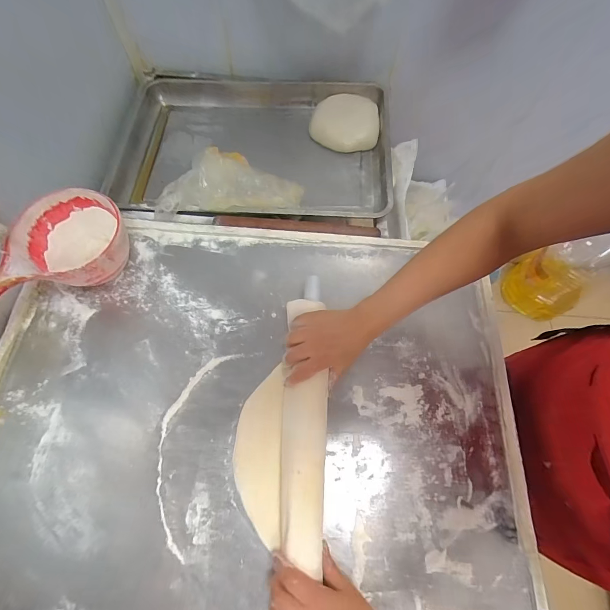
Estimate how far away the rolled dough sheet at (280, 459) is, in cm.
45.9
